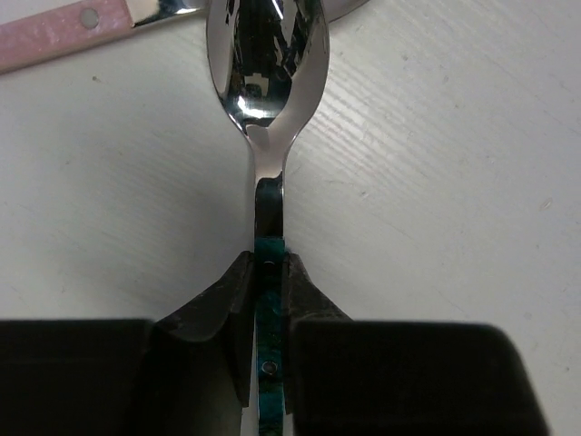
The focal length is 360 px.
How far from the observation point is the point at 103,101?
0.131 metres

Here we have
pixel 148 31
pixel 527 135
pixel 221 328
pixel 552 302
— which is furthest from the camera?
pixel 552 302

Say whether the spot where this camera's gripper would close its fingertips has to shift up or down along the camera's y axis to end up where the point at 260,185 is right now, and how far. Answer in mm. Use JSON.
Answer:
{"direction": "up", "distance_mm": 30}

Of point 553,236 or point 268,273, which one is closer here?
point 268,273

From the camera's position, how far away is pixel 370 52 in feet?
0.440

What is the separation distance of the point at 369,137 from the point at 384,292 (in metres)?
0.069

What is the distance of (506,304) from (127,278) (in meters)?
0.172

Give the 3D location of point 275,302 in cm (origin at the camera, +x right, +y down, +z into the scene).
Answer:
(-0.3, 3.2, 14.1)

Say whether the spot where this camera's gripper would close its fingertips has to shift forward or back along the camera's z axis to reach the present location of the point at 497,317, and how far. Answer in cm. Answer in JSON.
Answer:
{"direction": "forward", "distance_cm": 1.8}

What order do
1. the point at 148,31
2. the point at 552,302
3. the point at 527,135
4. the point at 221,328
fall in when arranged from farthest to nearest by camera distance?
the point at 552,302 → the point at 527,135 → the point at 148,31 → the point at 221,328

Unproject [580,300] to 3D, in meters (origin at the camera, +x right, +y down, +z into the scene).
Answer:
(0.143, 0.038, 0.169)

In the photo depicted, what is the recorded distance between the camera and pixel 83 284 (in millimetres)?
147

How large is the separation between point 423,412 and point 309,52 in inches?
4.49

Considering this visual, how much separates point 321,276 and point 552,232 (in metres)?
0.107

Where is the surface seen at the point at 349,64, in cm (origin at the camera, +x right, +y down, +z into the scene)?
(2.5, -6.0, 13.5)

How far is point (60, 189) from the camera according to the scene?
13.7 cm

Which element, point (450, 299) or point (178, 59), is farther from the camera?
point (450, 299)

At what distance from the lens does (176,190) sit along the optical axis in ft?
0.462

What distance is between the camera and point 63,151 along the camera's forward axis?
5.27 inches

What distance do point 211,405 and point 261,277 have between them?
79 millimetres

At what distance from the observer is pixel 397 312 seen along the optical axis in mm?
163

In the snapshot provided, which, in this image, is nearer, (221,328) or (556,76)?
(221,328)

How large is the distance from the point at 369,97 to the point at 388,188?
0.122 ft

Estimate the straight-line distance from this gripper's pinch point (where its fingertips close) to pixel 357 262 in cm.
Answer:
3.8

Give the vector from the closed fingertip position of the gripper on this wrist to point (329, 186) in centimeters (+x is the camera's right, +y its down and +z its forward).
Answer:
(2.4, -3.1, -0.4)

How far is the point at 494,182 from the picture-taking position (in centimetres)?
15.1

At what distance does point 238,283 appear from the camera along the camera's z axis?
0.105m
